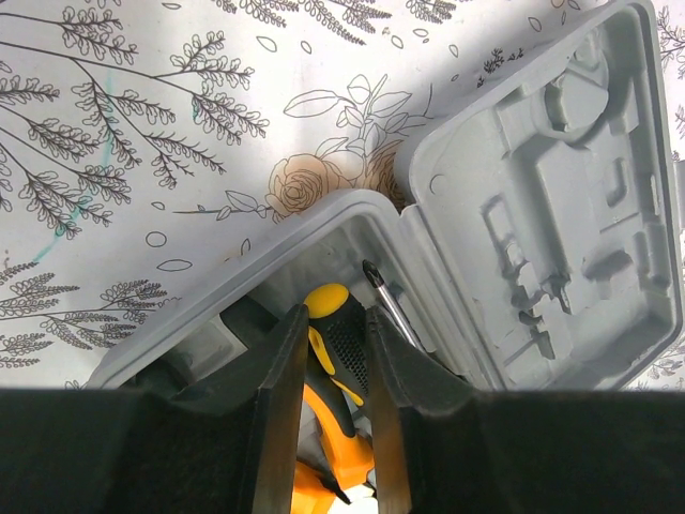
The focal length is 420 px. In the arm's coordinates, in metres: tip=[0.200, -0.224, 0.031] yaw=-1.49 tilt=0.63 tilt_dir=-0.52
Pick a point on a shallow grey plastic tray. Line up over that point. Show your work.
Shallow grey plastic tray: pixel (531, 254)
Spot straight below the gripper: (334, 314)
Error right in the picture ≈ 0.104 m
Error up in the picture ≈ 0.005 m
Picture right, in the arm's axes = (cos(yaw), sin(yaw)) = (cos(-1.49), sin(-1.49)) = (0.081, -0.997)
Picture up, in the arm's axes = (-sin(yaw), cos(yaw)) = (0.997, 0.081)
Move = error right × picture right + error up × picture up = 0.104 × (0.081, -0.997) + 0.005 × (0.997, 0.081) = (0.013, -0.103) m
New position = tip + move = (0.200, -0.224) + (0.013, -0.103) = (0.213, -0.327) m
Distance to move = √(0.013² + (-0.103)²) = 0.104 m
Lined up before moving (within 0.02 m)? 0.104 ≥ 0.02, so no
